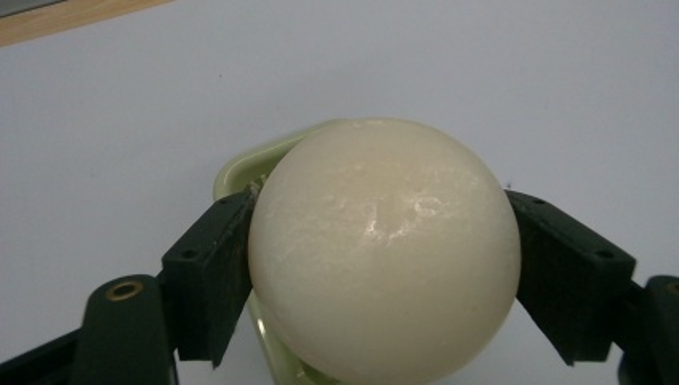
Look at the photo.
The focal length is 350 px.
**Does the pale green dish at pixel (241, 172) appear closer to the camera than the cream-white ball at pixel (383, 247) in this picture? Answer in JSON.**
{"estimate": false}

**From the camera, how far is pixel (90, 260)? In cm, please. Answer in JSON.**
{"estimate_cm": 18.3}

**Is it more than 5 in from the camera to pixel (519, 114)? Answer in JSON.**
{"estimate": true}

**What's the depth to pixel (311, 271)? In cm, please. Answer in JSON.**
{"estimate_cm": 7.2}

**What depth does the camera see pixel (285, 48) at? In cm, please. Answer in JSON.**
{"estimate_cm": 24.3}

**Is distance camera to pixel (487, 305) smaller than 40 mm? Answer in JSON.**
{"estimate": false}

